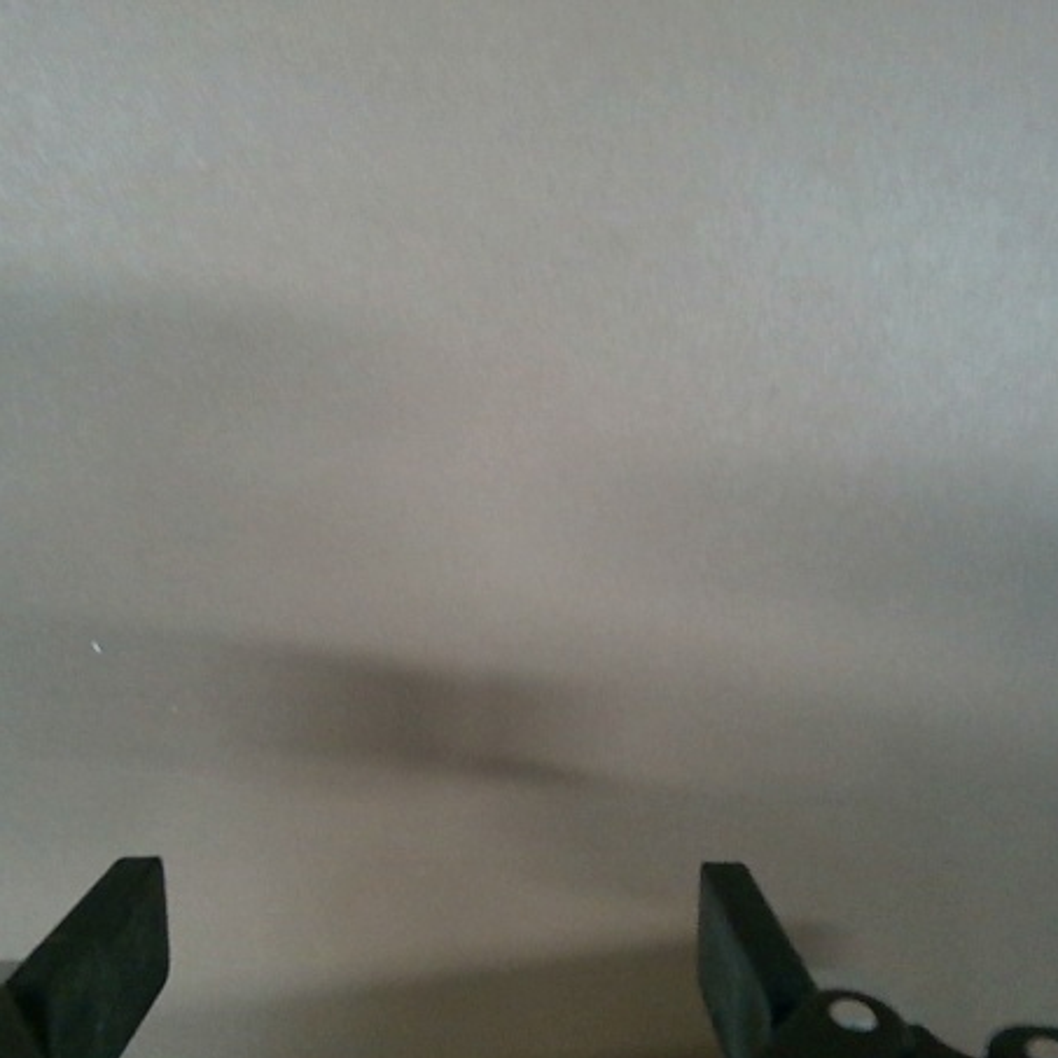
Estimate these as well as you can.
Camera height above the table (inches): 8.1
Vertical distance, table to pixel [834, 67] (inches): 0.0
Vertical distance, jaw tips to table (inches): 2.6
